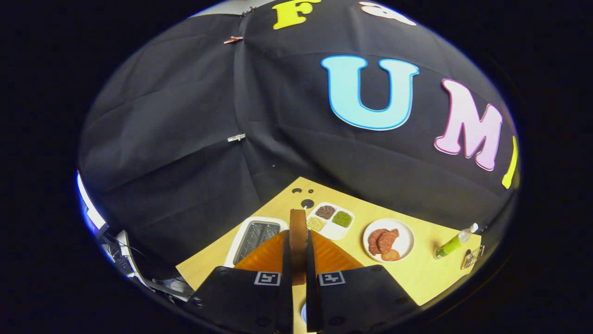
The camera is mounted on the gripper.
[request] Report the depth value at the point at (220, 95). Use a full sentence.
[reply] From the viewpoint of this photo, the point at (220, 95) is 60.3 centimeters away.
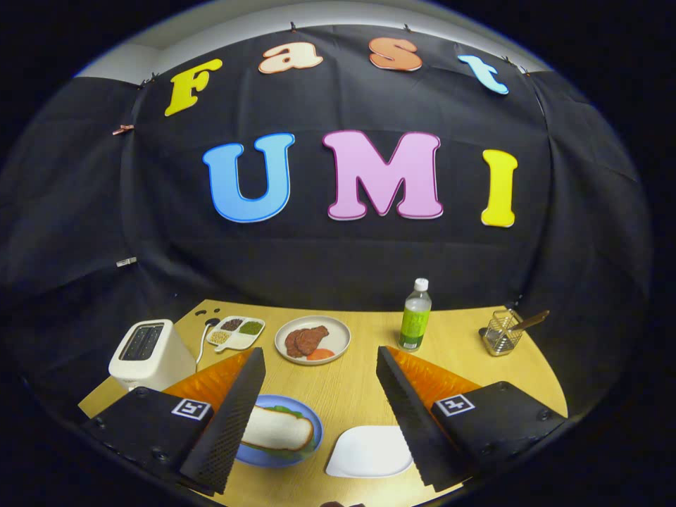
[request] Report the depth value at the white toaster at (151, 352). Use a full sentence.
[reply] From the viewpoint of this photo, the white toaster at (151, 352) is 28.1 centimeters away.
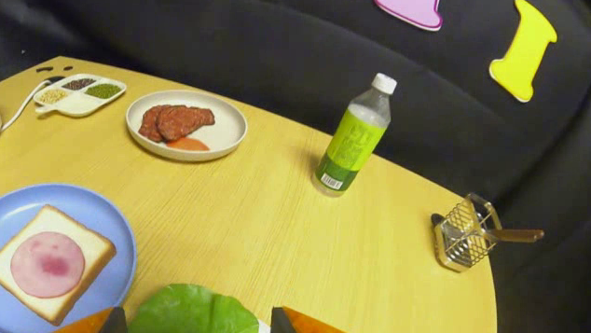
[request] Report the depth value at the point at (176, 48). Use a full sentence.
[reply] From the viewpoint of this photo, the point at (176, 48) is 61.2 centimeters away.
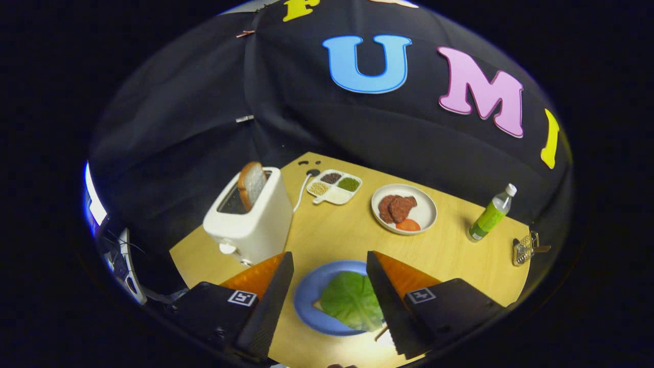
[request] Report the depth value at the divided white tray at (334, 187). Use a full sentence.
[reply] From the viewpoint of this photo, the divided white tray at (334, 187) is 55.2 centimeters away.
